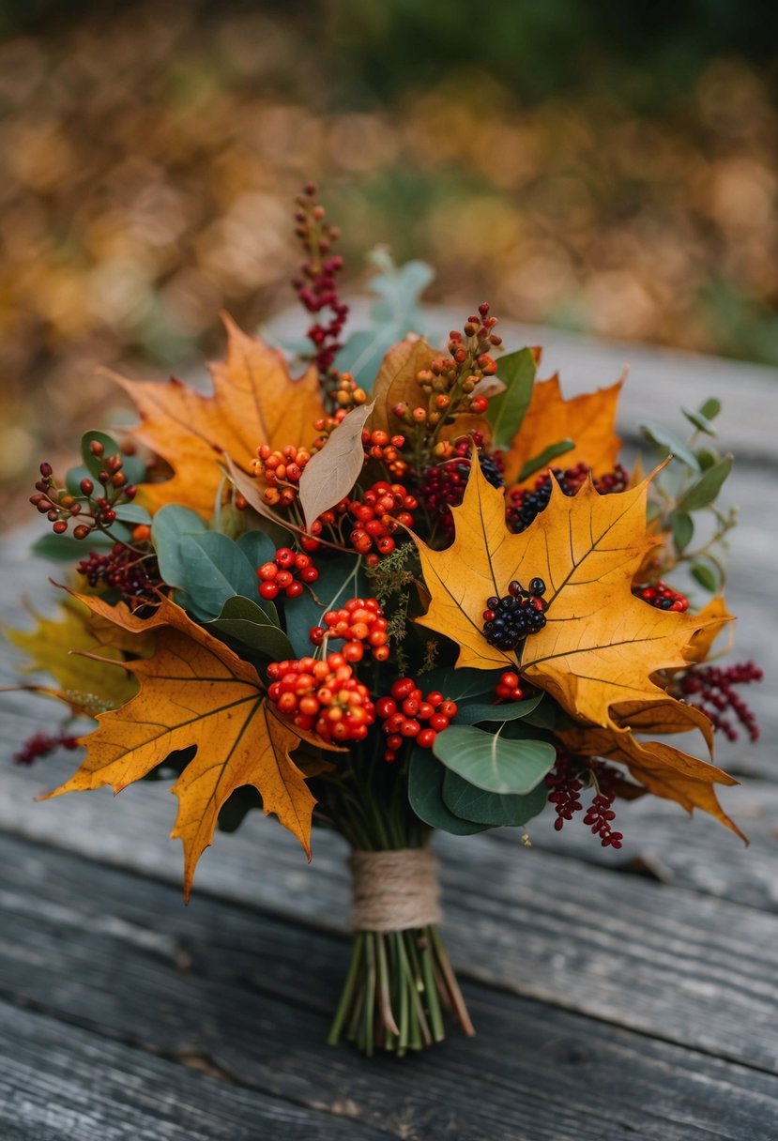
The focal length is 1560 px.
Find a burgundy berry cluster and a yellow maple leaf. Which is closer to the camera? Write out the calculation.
Burgundy berry cluster: at (319, 279), depth ≈ 72.8 cm
Yellow maple leaf: at (202, 722), depth ≈ 65.6 cm
Comparison: 65.6 < 72.8
Closer: yellow maple leaf
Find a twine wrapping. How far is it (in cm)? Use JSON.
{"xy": [395, 890], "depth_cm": 72.5}
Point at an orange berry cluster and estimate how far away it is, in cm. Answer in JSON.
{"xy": [456, 373], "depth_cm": 63.7}
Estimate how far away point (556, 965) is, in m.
0.786
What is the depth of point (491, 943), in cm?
80.0
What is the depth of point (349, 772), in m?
0.681
